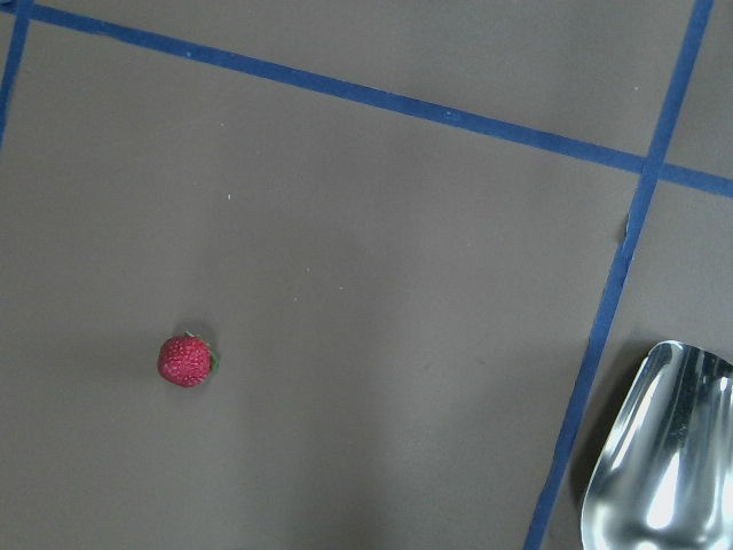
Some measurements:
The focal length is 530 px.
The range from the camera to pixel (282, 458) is 339 millimetres.
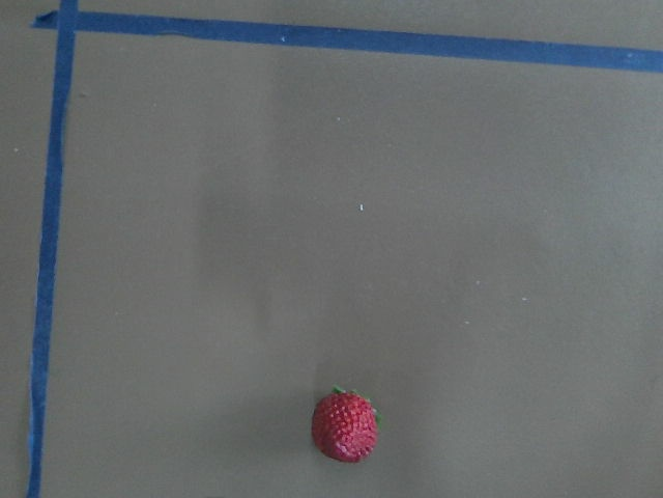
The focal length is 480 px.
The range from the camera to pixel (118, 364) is 250 millimetres.
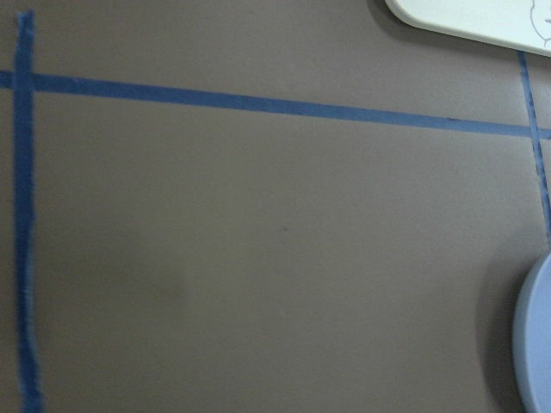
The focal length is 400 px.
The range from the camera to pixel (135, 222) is 224 millimetres.
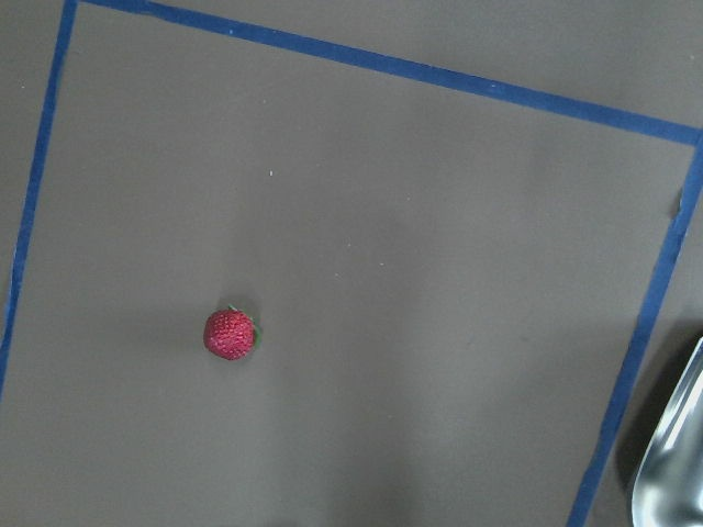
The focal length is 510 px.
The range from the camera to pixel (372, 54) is 305 millimetres.
